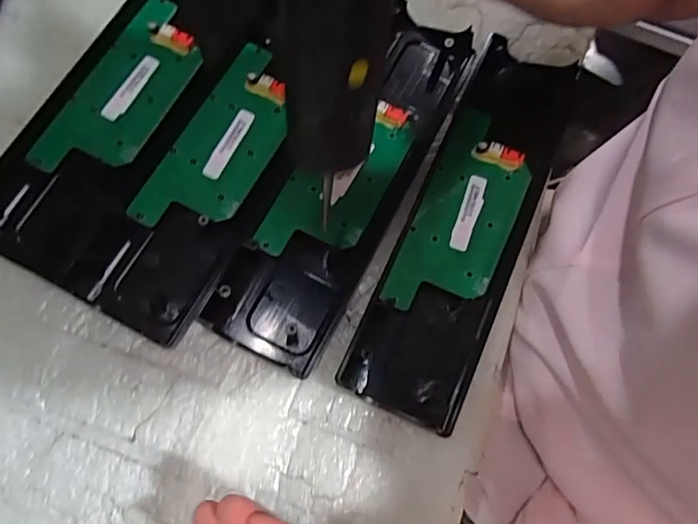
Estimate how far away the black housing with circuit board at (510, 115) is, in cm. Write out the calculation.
Endpoints: (540, 64), (390, 412)
Actual size ≈ 22.4 cm
Size in the image = √((540 − 390)² + (412 − 64)²) = 379 px
Focal length ≈ 490 px
Distance from the camera = focal length × actual size / size in the image = 490 × 22.4 / 379 = 29.0 cm
